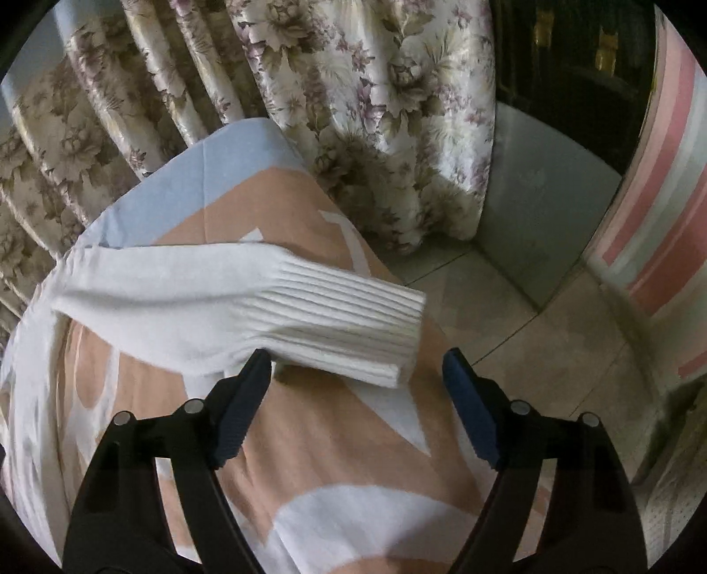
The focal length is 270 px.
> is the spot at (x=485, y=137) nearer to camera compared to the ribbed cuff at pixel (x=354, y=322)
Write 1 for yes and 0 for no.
0
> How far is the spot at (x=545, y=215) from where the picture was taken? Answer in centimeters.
50.5 centimeters
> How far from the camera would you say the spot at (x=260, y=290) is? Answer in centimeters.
14.3 centimeters
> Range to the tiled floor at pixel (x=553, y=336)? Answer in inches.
25.1 inches
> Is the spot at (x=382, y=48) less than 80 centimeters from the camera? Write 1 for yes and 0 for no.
1
